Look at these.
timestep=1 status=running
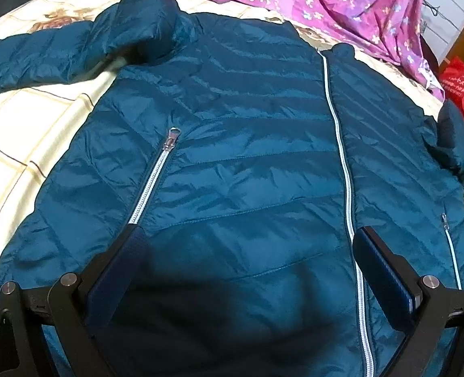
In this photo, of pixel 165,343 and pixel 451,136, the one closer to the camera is pixel 165,343.
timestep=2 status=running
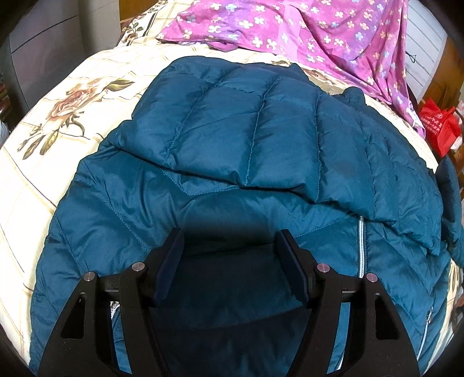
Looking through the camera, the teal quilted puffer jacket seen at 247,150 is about 13.1 centimeters away.
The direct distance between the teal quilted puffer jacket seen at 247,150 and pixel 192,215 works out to 6.1 centimeters.
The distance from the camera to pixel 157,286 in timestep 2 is 6.4 centimeters.
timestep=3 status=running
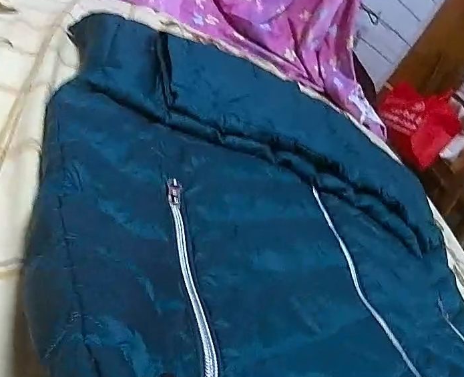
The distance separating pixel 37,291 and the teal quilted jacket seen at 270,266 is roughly 16.0 centimeters.
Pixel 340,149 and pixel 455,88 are 145.7 centimeters apart.
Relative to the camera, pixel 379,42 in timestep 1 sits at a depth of 77.7 centimeters.
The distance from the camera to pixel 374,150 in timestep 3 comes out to 54.9 centimeters.
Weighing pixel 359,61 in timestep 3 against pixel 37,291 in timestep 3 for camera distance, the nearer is pixel 37,291 in timestep 3.
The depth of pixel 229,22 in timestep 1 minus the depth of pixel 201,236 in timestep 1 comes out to 21.7 centimeters.
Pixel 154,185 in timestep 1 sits 18.3 centimeters from the camera.
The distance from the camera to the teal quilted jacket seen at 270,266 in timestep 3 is 26.7 centimeters.
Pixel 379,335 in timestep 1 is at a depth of 14.3 centimeters.
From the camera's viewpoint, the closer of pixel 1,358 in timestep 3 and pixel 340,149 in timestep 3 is pixel 1,358 in timestep 3.
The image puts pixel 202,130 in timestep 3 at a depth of 36.3 centimeters.
